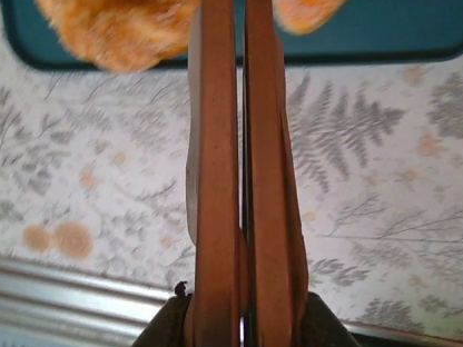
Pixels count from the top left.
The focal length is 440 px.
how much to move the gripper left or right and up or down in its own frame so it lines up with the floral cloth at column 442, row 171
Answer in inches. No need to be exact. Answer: 6 inches to the right and 3 inches down
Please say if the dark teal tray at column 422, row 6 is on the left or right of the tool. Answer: right
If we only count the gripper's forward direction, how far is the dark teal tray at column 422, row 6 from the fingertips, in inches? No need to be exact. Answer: roughly 10 inches
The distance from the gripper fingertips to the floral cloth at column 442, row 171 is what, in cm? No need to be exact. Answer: roughly 30 centimetres
